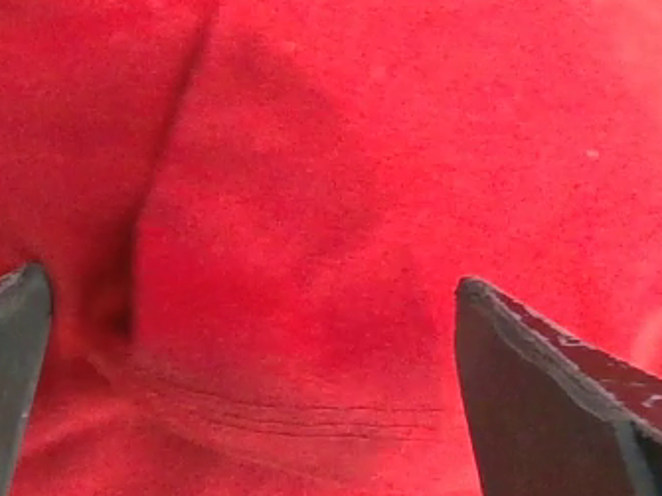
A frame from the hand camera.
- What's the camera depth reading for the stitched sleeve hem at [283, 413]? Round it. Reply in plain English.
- Around 0.18 m.
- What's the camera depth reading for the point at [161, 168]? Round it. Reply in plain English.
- Around 0.15 m.
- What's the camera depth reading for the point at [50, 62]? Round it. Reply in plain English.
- Around 0.14 m.
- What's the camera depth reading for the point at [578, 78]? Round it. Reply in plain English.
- Around 0.18 m.
